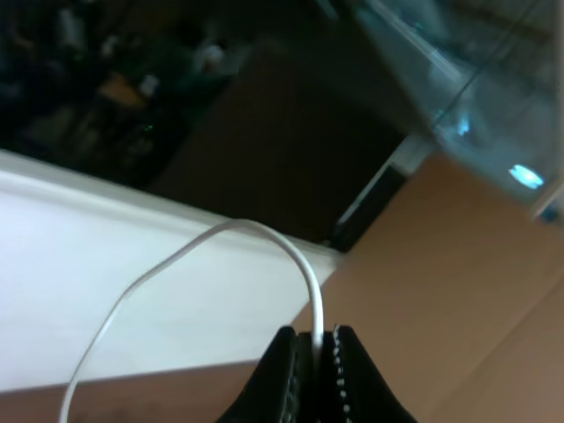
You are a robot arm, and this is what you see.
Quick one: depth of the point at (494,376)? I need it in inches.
About 29.7 in from the camera.
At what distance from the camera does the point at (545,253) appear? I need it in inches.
29.7 in, roughly.
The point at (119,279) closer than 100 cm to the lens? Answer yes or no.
Yes.
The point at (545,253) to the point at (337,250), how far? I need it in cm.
Straight line: 49.9 cm.
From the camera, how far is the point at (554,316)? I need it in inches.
The point at (554,316) sits about 28.3 in away.
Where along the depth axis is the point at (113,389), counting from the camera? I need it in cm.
Looks like 76.5 cm.
